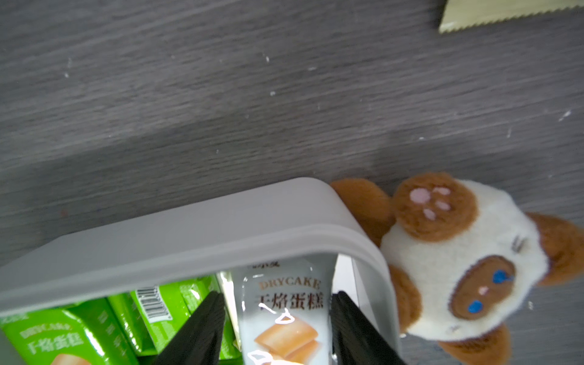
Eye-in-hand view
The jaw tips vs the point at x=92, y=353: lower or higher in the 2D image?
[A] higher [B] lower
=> [A]
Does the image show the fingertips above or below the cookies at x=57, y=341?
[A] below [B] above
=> [B]
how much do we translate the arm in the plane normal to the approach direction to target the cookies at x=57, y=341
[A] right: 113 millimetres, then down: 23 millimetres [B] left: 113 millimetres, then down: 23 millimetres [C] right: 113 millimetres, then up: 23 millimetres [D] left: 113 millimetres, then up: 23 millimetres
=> [B]
